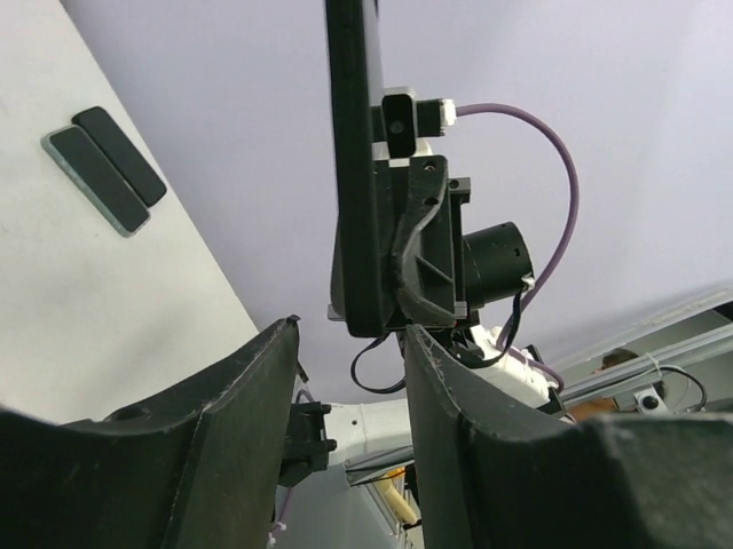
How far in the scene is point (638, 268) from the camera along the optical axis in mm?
823

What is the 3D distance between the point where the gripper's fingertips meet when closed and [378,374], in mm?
768

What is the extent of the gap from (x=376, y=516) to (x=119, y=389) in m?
0.65

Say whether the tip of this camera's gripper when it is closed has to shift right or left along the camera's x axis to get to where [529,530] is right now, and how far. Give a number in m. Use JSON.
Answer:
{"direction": "right", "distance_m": 0.020}

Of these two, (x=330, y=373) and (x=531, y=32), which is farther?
(x=330, y=373)

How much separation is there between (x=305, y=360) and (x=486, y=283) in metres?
0.61

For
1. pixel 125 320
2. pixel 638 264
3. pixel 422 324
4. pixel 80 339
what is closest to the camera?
pixel 422 324

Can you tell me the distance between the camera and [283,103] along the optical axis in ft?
2.46

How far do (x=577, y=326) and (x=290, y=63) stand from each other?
2.309 feet

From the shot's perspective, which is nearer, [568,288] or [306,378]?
[568,288]

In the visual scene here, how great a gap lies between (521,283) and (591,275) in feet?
1.88

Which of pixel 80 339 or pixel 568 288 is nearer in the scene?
pixel 80 339

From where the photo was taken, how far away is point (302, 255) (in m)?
0.82

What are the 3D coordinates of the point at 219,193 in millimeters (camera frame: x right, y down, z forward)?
(-256, -152, 796)

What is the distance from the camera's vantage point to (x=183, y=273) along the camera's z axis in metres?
0.68

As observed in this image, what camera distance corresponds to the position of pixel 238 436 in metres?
0.08

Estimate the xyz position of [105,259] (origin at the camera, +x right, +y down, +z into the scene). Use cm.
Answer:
(-31.7, -2.5, 54.9)

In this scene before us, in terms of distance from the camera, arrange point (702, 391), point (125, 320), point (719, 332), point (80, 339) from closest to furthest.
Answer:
point (80, 339)
point (125, 320)
point (702, 391)
point (719, 332)

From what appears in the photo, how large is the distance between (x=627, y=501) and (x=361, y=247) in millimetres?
114

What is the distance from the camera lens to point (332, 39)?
132 mm

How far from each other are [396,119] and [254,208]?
0.56 meters

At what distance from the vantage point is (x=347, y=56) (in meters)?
0.13

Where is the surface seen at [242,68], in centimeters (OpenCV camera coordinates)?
(-20.0, -34.8, 73.4)

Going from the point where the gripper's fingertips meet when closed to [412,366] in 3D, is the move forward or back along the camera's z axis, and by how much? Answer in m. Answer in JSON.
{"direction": "back", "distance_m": 0.046}

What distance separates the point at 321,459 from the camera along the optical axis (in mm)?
533

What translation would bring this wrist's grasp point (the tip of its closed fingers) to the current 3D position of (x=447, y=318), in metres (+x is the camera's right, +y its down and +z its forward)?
(0.048, 0.003, 0.083)

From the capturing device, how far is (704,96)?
73.3cm
